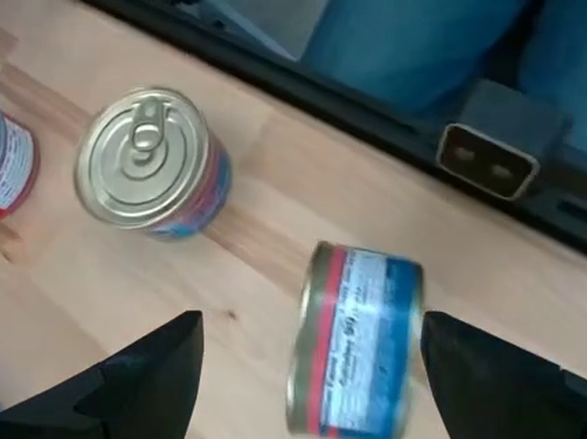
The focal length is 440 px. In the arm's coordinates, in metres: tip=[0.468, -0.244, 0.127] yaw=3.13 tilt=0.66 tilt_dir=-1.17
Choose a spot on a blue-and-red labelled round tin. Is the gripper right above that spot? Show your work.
Blue-and-red labelled round tin: pixel (356, 341)
Where the gripper would land: (349, 337)
Offset right in the picture: about 0.002 m
Offset up in the picture: about -0.001 m
Picture right, in the arm's axes = (cos(yaw), sin(yaw)) = (cos(3.13), sin(3.13)) = (-1.000, 0.012)
Picture up, in the arm's axes = (-sin(yaw), cos(yaw)) = (-0.012, -1.000)
Move = offset right * picture right + offset up * picture up = 0.002 * (-1.000, 0.012) + (-0.001) * (-0.012, -1.000) = (-0.002, 0.001) m
New position = tip + move = (0.468, -0.244) + (-0.002, 0.001) = (0.466, -0.243) m
Distance to move = sqrt((-0.002)^2 + 0.001^2) = 0.002 m
Lined up (within 0.02 m)? 0.002 < 0.02, so yes
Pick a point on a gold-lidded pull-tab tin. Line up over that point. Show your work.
Gold-lidded pull-tab tin: pixel (153, 162)
Where the gripper would land: (349, 337)
Offset right in the picture: about -0.108 m
Offset up in the picture: about 0.099 m
Picture right, in the arm's axes = (cos(yaw), sin(yaw)) = (cos(3.13), sin(3.13)) = (-1.000, 0.012)
Picture up, in the arm's axes = (-sin(yaw), cos(yaw)) = (-0.012, -1.000)
Move = offset right * picture right + offset up * picture up = -0.108 * (-1.000, 0.012) + 0.099 * (-0.012, -1.000) = (0.107, -0.100) m
New position = tip + move = (0.468, -0.244) + (0.107, -0.100) = (0.575, -0.344) m
Distance to move = sqrt(0.107^2 + (-0.100)^2) = 0.146 m
Lined up to begin with (within 0.02 m)? 0.146 >= 0.02, so no
